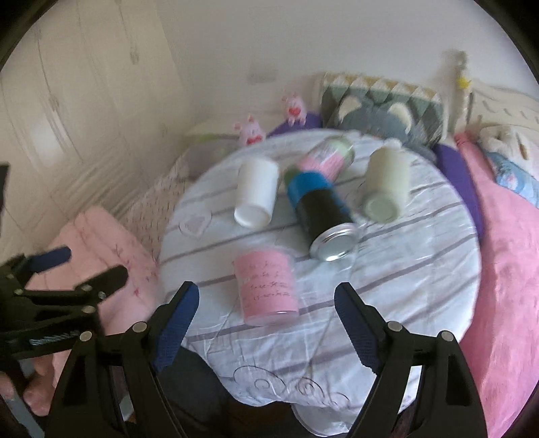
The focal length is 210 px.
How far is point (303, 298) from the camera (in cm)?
22.2
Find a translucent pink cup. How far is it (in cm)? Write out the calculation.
Pixel: (264, 273)
Endpoints: (239, 290), (295, 282)
Size in the image = sqrt((295 - 239)^2 + (290 - 282)^2) = 57 px
Physical size ≈ 5.6 cm
Distance from the camera = focal length * physical size / size in the image = 210 * 5.6 / 57 = 20.6 cm
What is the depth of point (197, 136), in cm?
147.9
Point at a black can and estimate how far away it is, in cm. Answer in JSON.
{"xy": [324, 216], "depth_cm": 22.3}
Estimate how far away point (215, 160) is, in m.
1.156
